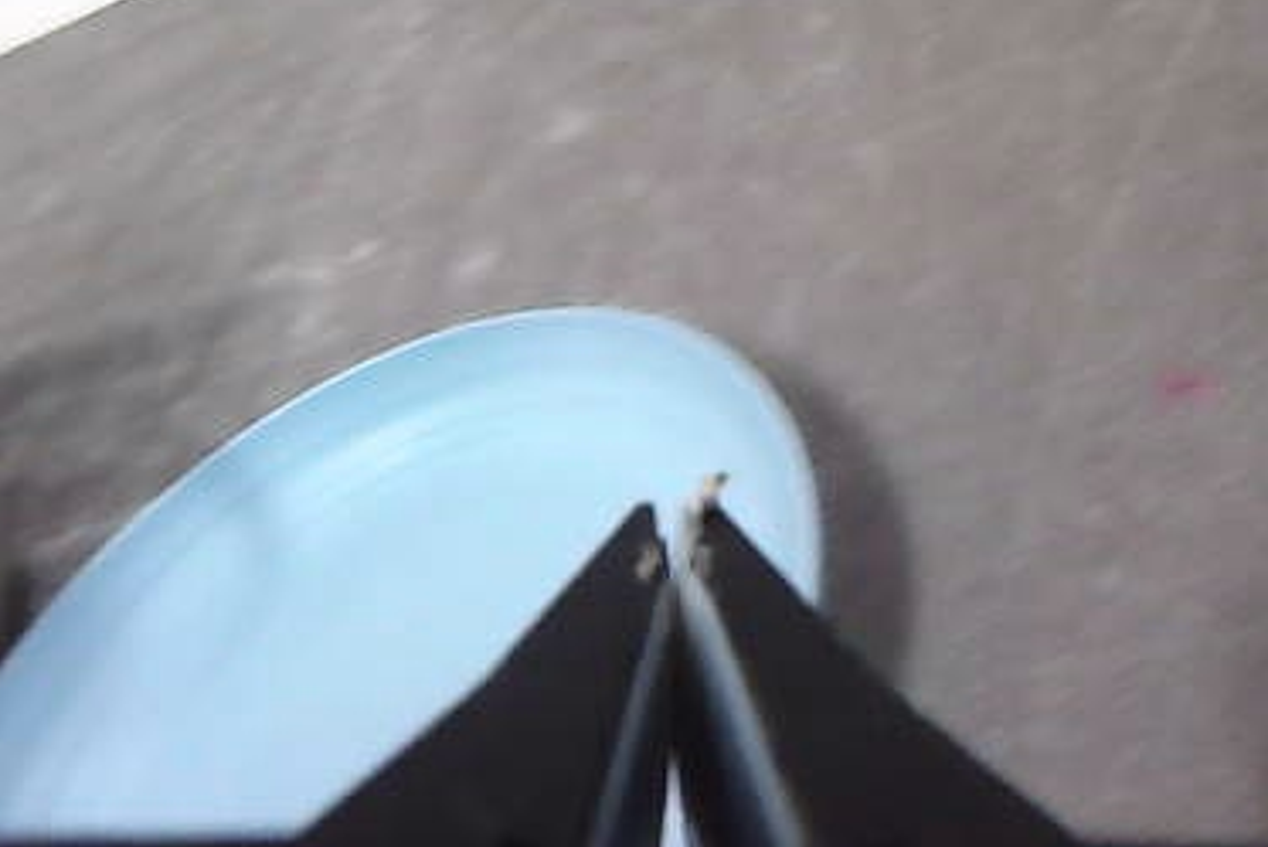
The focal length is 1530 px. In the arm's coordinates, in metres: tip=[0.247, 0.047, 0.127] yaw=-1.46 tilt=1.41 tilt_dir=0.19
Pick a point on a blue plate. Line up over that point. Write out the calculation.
Blue plate: at (345, 573)
Going straight down, the gripper lands: below the image
Gap right in the image ≈ -0.135 m
Gap up in the image ≈ 0.163 m
Image right, in the arm's axes = (cos(yaw), sin(yaw)) = (cos(-1.46), sin(-1.46)) = (0.111, -0.994)
Image up, in the arm's axes = (-sin(yaw), cos(yaw)) = (0.994, 0.111)
Move = gap right · image right + gap up · image up = -0.135 · (0.111, -0.994) + 0.163 · (0.994, 0.111) = (0.147, 0.152) m
Target = tip + move = (0.247, 0.047) + (0.147, 0.152) = (0.394, 0.199) m
Distance to move = √(0.147² + 0.152²) = 0.211 m
Lined up already (within 0.02 m)? 0.211 ≥ 0.02, so no
